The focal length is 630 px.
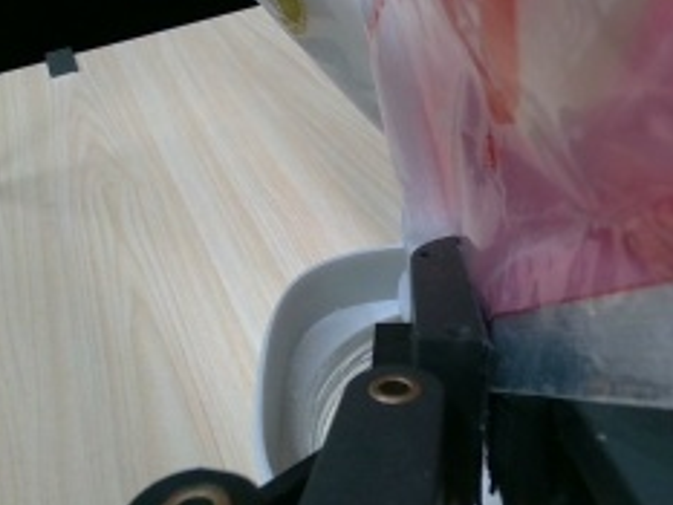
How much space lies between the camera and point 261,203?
13.88 inches

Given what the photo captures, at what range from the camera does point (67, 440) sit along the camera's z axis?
0.844 ft

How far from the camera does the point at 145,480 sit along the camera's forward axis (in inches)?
9.35

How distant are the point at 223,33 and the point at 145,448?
0.386m

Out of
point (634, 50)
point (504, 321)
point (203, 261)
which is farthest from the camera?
point (203, 261)

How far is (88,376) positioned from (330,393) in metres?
0.159

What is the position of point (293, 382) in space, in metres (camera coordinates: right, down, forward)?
(-0.010, 0.030, 0.149)

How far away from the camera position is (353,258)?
0.157 meters

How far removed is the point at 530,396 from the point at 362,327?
87 millimetres

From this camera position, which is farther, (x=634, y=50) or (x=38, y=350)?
(x=38, y=350)

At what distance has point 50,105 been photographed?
1.553 ft

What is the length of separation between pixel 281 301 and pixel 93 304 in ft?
0.636

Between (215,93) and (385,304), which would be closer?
(385,304)

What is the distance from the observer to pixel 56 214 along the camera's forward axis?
1.221 ft

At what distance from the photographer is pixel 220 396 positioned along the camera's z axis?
260mm

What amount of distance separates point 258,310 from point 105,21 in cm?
103.3

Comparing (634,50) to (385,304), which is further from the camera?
(385,304)

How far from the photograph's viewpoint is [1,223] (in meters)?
0.374

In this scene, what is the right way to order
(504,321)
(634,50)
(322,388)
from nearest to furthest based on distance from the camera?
(634,50) → (504,321) → (322,388)

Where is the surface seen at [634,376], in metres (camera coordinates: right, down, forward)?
(0.031, 0.013, 0.063)

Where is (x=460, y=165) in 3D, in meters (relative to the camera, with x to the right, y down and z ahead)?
(0.021, -0.015, 0.105)

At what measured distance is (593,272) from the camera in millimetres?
68

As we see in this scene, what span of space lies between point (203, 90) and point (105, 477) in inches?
11.68
